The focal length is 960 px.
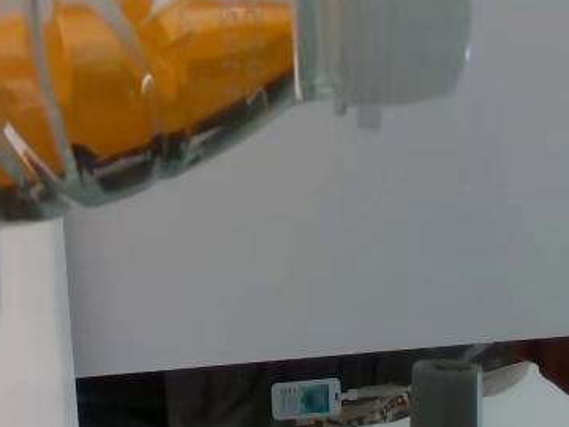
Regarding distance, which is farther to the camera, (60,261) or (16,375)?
(60,261)

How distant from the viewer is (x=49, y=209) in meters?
0.148

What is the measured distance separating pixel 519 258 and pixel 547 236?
0.030 m

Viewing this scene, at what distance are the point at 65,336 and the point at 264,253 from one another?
7.32 inches

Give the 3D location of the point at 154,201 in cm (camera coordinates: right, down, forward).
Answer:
(-11.1, -1.0, 81.5)

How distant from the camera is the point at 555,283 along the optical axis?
82.9cm

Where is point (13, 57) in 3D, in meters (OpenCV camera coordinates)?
(-0.036, -0.021, 0.127)

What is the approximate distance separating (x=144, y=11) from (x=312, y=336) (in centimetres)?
70.0

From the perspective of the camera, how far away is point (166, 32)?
134 mm

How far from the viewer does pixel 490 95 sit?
836 mm

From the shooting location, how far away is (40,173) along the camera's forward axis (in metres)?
0.138

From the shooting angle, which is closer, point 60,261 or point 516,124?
point 60,261

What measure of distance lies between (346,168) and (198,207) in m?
0.130

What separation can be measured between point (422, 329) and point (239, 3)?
0.706 m

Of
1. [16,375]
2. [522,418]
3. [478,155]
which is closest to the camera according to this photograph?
[16,375]

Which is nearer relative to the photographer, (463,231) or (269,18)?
(269,18)

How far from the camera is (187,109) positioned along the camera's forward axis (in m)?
0.141

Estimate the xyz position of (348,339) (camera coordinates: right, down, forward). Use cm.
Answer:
(5.4, 10.7, 82.0)

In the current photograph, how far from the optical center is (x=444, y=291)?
0.825 metres

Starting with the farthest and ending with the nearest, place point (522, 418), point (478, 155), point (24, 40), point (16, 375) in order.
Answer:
1. point (522, 418)
2. point (478, 155)
3. point (16, 375)
4. point (24, 40)

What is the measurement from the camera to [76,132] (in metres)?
0.135

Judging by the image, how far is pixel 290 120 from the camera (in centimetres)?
82.6

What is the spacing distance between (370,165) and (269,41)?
2.259ft
